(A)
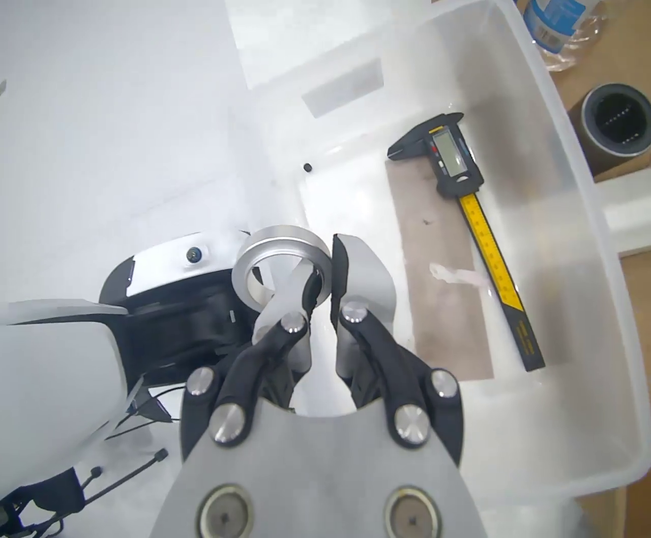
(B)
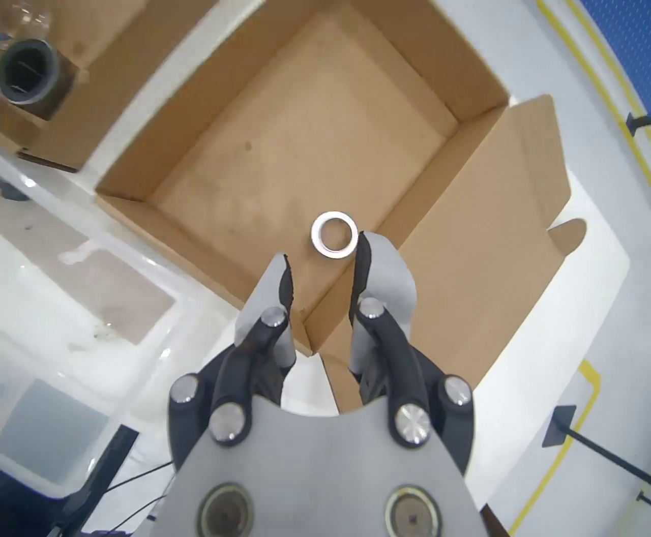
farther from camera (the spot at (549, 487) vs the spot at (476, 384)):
The spot at (549, 487)
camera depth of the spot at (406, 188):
284 mm
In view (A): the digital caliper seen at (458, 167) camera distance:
205 mm
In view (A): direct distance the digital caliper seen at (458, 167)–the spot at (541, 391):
208 mm
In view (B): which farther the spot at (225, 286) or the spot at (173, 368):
The spot at (173, 368)
